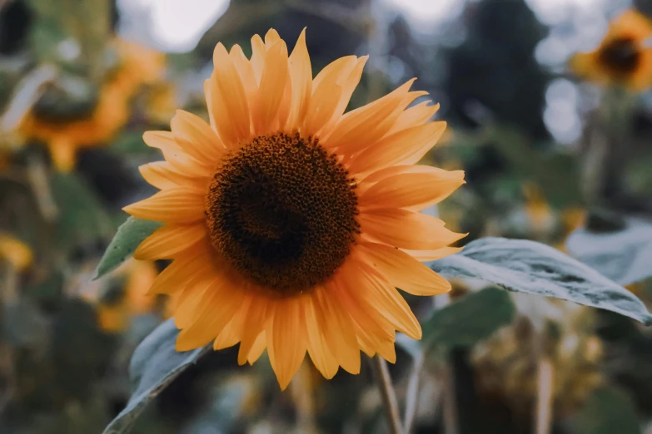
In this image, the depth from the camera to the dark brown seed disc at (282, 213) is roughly 40 cm.
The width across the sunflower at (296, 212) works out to 16 cm.
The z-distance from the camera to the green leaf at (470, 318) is 45 cm.
